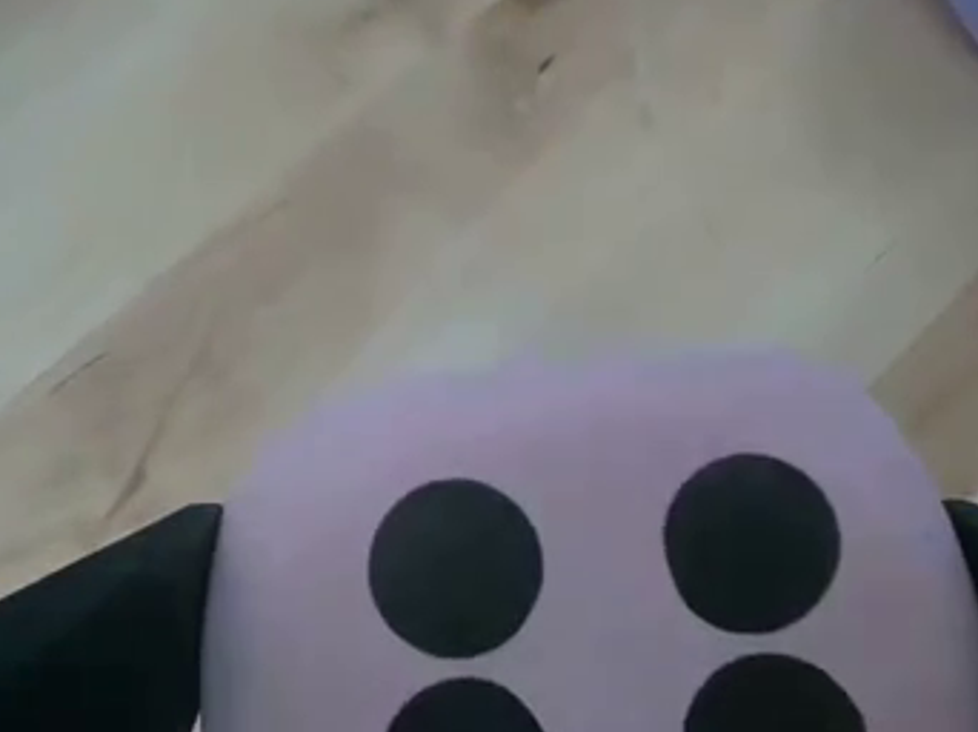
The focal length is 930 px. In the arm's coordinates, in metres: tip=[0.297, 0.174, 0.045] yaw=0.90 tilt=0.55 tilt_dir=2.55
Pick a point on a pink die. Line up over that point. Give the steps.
Pink die: at (596, 641)
Spot straight below the gripper: (589, 525)
Gap right in the image ≈ -0.001 m
Gap up in the image ≈ -0.010 m
Image right, in the arm's axes = (cos(yaw), sin(yaw)) = (cos(0.90), sin(0.90)) = (0.622, 0.783)
Image up, in the arm's axes = (-sin(yaw), cos(yaw)) = (-0.783, 0.622)
Move = gap right × image right + gap up × image up = -0.001 × (0.622, 0.783) + (-0.010) × (-0.783, 0.622) = (0.007, -0.007) m
New position = tip + move = (0.297, 0.174) + (0.007, -0.007) = (0.304, 0.167) m
Distance to move = √(0.007² + (-0.007)²) = 0.010 m
Lined up already (within 0.02 m)? 0.010 < 0.02, so yes
